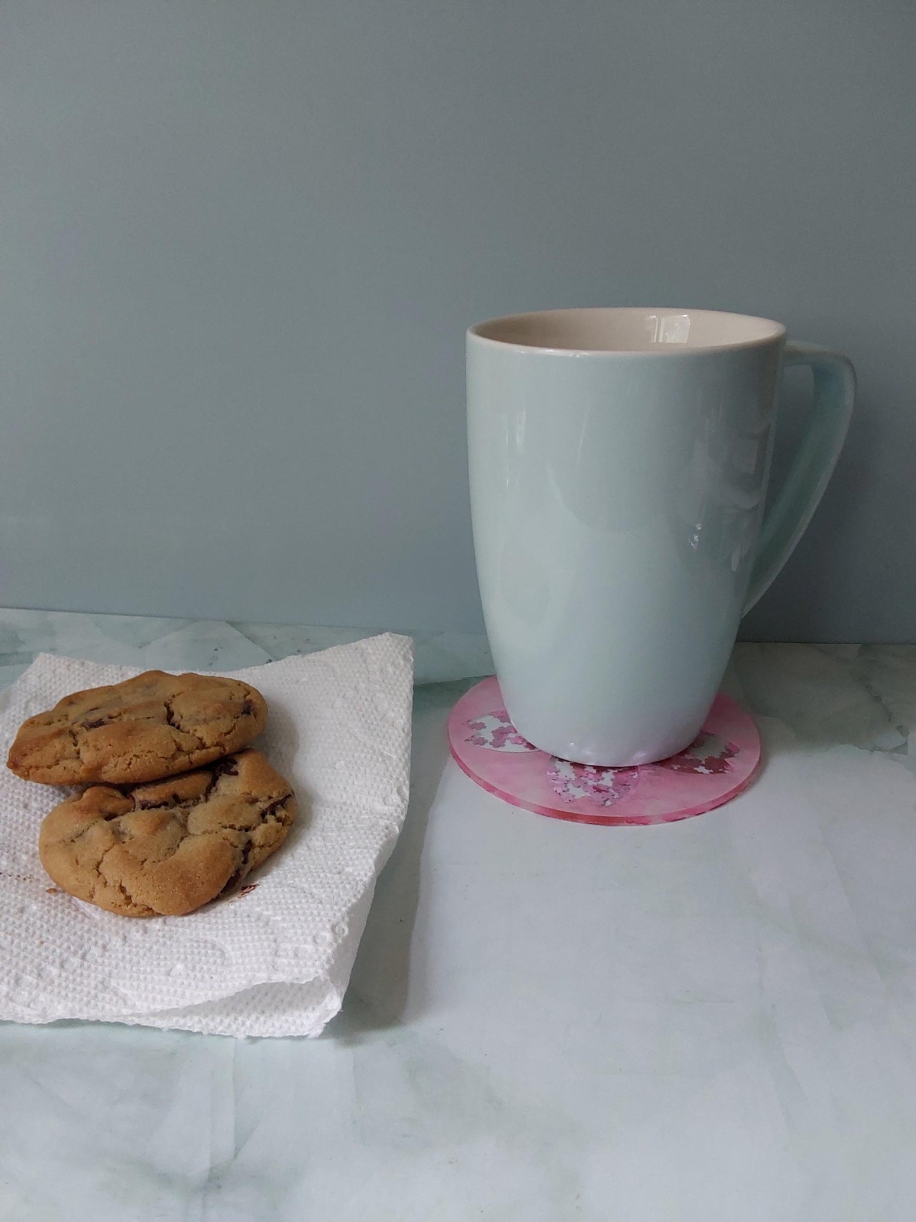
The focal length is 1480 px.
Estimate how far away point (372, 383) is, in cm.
49.1
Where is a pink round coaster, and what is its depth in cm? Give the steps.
Position in the image: (595, 784)
Endpoints: (453, 754), (749, 779)
Apparent span = sqrt((749 - 453)**2 + (779 - 754)**2) = 297 px
Actual span ~ 8.8 cm
Depth = focal length * actual span / apparent span = 1480 * 8.8 / 297 = 43.9 cm
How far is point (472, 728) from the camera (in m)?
0.464
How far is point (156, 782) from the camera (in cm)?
41.0
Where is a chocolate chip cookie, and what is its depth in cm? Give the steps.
Position in the image: (138, 730)
Endpoints: (9, 756), (265, 705)
Apparent span = sqrt((265 - 9)**2 + (756 - 705)**2) = 261 px
Actual span ~ 7.4 cm
Depth = focal length * actual span / apparent span = 1480 * 7.4 / 261 = 42.0 cm
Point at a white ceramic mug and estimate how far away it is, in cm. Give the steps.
Position in the image: (632, 511)
Endpoints: (578, 760), (677, 309)
Apparent span = sqrt((677 - 578)**2 + (760 - 309)**2) = 462 px
Actual span ~ 12.6 cm
Depth = focal length * actual span / apparent span = 1480 * 12.6 / 462 = 40.4 cm
